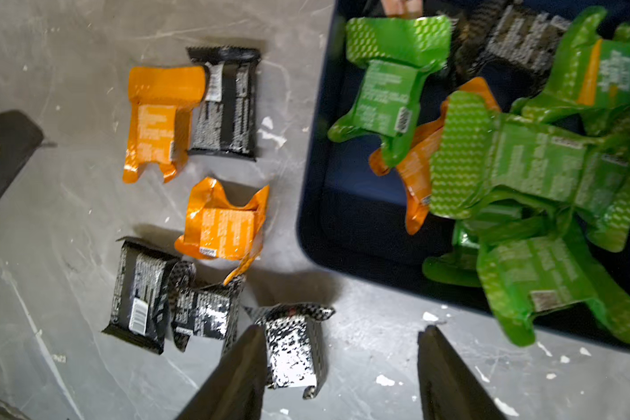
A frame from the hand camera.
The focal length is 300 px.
With x increasing toward the image's left edge, which of the green cookie packet @ [400, 49] or the black packet @ [222, 118] has the smaller x?
the green cookie packet
Moving your eyes upward from the bottom of the picture, which do you hit first: the green cookie packet @ [400, 49] or the black packet @ [222, 118]?
the black packet
If the green cookie packet @ [400, 49] were turned to face away from the orange packet @ [222, 232], which way would it face in the image, right or left?
right
Cropping slivers off the image's upper edge, which object is lost sooner, the black packet @ [222, 118] or the orange packet @ [222, 232]?
the black packet
